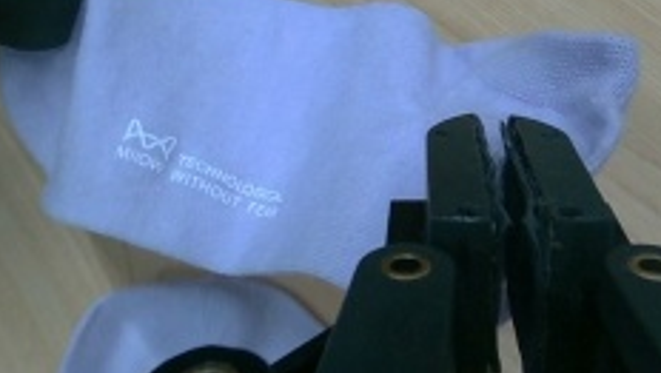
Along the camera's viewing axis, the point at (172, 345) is 19.7 cm out.
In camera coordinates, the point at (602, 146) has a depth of 11.1 cm.
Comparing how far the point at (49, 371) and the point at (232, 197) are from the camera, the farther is the point at (49, 371).
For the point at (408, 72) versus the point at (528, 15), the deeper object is the point at (528, 15).
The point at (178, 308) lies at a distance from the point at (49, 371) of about 4.2 cm.
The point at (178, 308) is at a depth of 20.3 cm.
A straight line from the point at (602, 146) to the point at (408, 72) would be 5.0 cm long.
